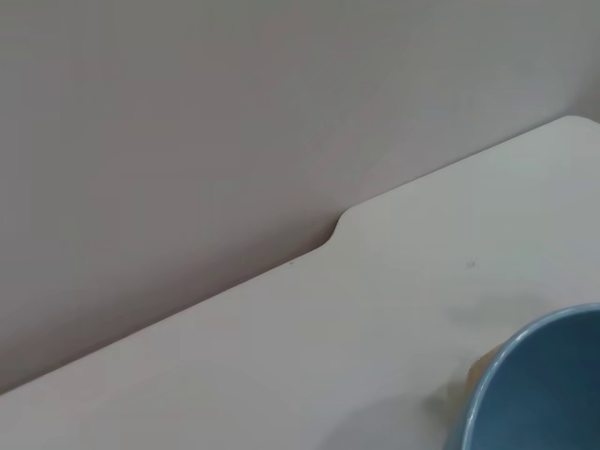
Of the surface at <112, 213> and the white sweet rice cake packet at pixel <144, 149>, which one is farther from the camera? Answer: Can't see any white sweet rice cake packet.
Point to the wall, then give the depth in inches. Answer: <300, 159>, 16 in
